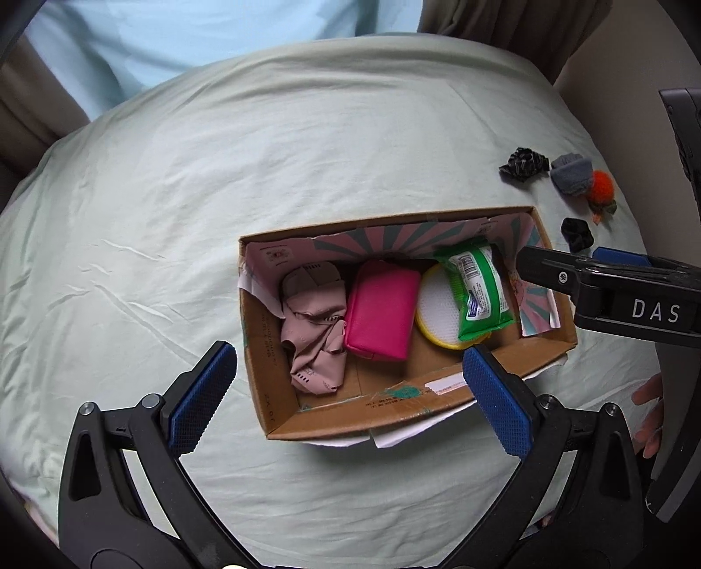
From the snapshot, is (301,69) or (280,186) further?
(301,69)

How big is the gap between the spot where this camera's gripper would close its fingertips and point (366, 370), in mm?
164

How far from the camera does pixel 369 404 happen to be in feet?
0.718

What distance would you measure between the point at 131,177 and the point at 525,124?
769 millimetres

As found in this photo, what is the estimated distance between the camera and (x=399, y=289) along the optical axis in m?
0.268

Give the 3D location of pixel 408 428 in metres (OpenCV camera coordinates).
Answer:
(0.046, 0.127, 0.184)

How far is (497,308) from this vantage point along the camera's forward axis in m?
0.248

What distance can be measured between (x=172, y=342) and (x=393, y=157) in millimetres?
389

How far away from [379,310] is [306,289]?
0.077m

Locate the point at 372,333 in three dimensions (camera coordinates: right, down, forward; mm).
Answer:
(21, 62, 252)

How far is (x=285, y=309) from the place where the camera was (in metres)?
0.272

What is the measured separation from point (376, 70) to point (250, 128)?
268 millimetres

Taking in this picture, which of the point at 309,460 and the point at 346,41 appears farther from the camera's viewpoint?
the point at 346,41

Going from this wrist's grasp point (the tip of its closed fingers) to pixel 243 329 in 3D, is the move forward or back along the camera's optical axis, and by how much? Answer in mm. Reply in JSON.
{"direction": "forward", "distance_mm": 62}

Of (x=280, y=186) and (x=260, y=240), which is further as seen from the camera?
(x=280, y=186)

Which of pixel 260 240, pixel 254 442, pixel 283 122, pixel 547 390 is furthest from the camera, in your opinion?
pixel 283 122

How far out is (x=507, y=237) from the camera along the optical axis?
295 millimetres

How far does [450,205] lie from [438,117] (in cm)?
18.3

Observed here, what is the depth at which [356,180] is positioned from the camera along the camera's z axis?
1.144ft

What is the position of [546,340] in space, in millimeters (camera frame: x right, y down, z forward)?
(220, 81, 237)

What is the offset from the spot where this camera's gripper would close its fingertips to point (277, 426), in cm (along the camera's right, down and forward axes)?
(-5.8, 9.1, 5.3)

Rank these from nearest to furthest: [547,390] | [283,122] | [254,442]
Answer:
1. [254,442]
2. [547,390]
3. [283,122]

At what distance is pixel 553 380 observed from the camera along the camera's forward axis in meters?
0.269

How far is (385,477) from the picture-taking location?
0.773ft

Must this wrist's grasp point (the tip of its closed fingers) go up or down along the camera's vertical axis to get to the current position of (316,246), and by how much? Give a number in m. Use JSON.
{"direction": "up", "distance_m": 0.055}

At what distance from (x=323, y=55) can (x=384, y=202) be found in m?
0.344

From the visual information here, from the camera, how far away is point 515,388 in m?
0.073
